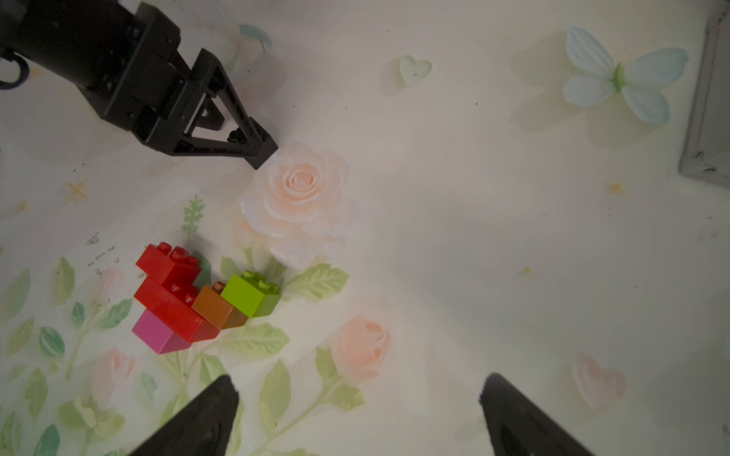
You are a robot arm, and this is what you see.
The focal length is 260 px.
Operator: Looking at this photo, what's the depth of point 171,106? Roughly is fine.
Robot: 6 in.
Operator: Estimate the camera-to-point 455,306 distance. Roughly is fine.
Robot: 8 in.
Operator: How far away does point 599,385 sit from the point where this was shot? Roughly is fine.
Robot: 7 in.
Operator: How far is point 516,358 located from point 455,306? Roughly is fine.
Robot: 2 in.
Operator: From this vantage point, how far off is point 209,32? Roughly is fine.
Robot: 12 in.
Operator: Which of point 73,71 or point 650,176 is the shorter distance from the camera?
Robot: Point 73,71.
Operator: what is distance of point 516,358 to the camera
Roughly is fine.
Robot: 8 in.
